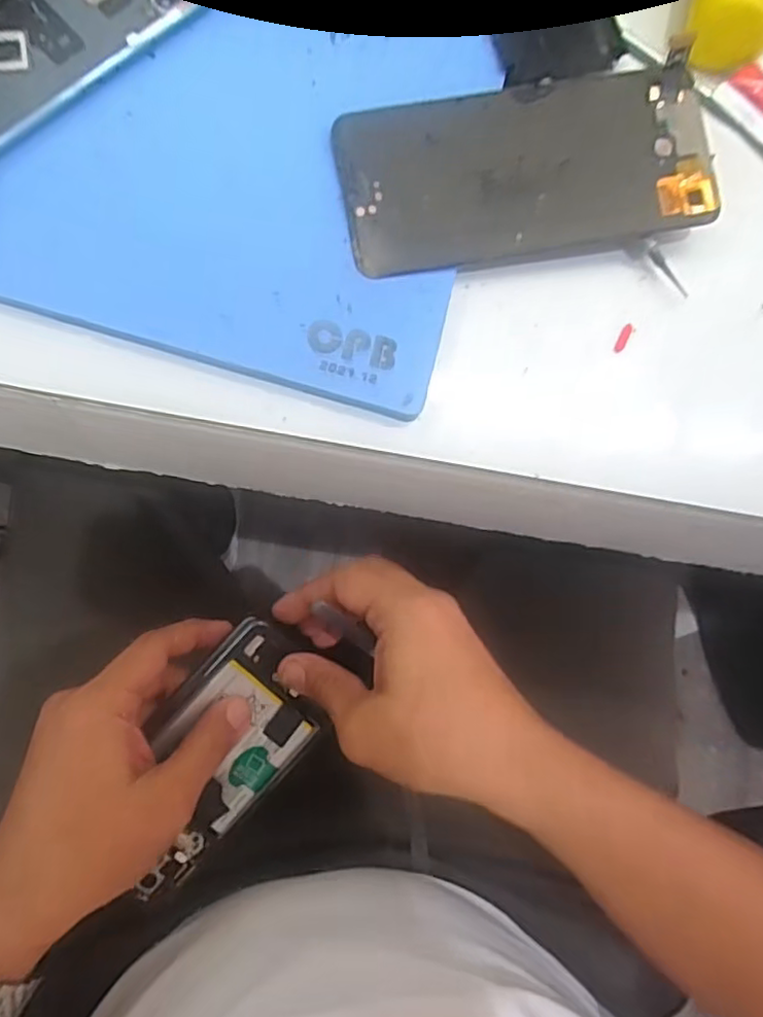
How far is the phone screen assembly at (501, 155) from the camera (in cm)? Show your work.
Edges: (342, 201), (708, 140)
True size ≈ 15.7 cm
Size in pixels = √((708 - 342)² + (201 - 140)²) = 371 px
Focal length ≈ 650 px
Depth = focal length · true size / size in pixels = 650 · 15.7 / 371 = 27.5 cm
